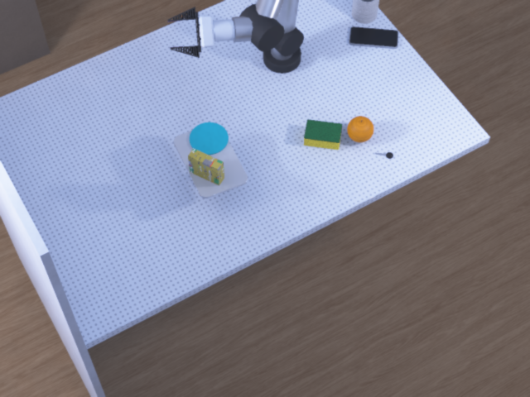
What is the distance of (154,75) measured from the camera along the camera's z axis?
2.854m

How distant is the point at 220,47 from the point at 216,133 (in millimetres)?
388

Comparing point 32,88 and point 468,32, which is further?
point 468,32

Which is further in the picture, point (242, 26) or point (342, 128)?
point (342, 128)

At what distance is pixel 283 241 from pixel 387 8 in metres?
1.853

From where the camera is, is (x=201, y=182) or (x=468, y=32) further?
(x=468, y=32)

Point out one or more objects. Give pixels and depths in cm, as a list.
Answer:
- coaster [209, 138]: 262.2 cm
- phone [373, 37]: 291.6 cm

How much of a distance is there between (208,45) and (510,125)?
5.654 feet

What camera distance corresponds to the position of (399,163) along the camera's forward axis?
2.691 meters

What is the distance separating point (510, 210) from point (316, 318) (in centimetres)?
83.3

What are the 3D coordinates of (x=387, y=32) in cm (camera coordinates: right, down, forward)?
(36.0, -48.9, 292.6)

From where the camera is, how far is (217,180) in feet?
8.303

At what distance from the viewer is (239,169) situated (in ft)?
8.449

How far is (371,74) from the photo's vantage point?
9.361 feet

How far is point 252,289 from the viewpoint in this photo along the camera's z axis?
11.265 feet

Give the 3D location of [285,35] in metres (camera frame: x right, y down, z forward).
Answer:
(0.056, -0.449, 2.742)

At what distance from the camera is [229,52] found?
2.899 m

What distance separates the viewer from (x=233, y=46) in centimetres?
291.0
